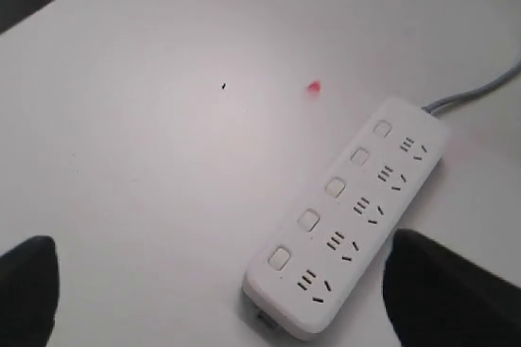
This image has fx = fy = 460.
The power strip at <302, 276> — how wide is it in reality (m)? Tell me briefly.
The width of the power strip at <302, 276> is 0.068 m.
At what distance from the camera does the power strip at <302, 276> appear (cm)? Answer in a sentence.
Seen from the camera, the power strip at <302, 276> lies at a depth of 34.6 cm.
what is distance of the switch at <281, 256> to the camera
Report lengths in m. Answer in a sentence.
From the viewpoint of this photo, the switch at <281, 256> is 0.354 m away.
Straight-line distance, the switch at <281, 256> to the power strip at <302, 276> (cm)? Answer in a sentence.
In the real scene, the switch at <281, 256> and the power strip at <302, 276> are separated by 2.1 cm, point to point.
